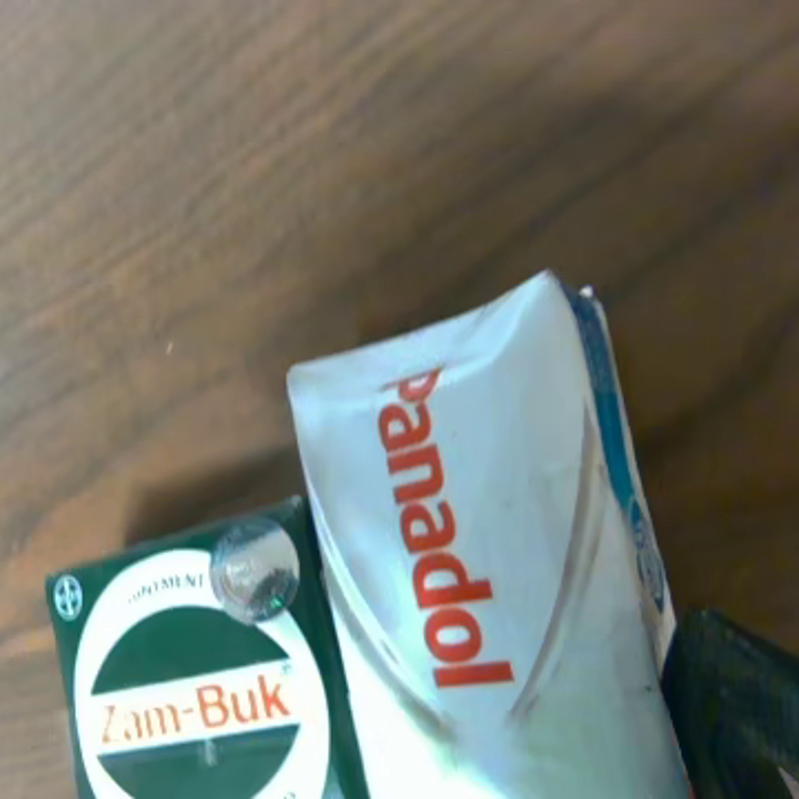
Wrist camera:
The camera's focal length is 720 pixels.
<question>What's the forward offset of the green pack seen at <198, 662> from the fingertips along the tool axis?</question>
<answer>Something like 1.5 centimetres.</answer>
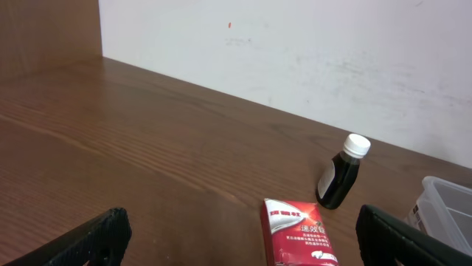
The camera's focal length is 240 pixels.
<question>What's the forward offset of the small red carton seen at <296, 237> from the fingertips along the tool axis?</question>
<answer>Something like 10.8 centimetres.</answer>
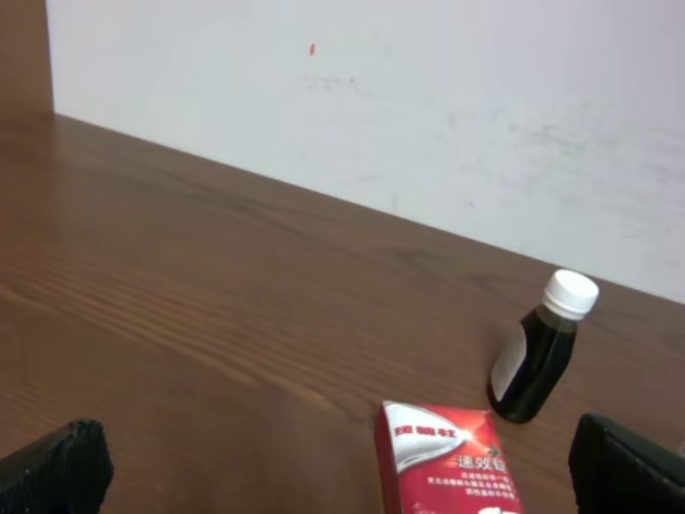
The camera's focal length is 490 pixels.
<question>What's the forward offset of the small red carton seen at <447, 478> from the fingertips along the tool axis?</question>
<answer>Something like 10.9 centimetres.</answer>
